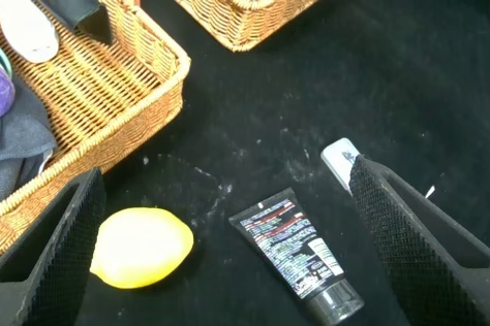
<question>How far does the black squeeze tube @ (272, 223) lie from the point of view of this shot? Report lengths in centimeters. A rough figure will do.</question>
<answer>33 cm from the camera.</answer>
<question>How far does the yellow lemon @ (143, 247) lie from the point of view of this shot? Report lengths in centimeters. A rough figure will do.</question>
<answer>26 cm from the camera.</answer>
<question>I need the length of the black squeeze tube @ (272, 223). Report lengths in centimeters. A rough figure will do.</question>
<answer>It's 13 cm long.</answer>
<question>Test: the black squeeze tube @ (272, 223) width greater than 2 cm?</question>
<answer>yes</answer>
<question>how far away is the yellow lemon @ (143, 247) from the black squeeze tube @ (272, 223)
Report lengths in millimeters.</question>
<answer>About 132 mm.</answer>
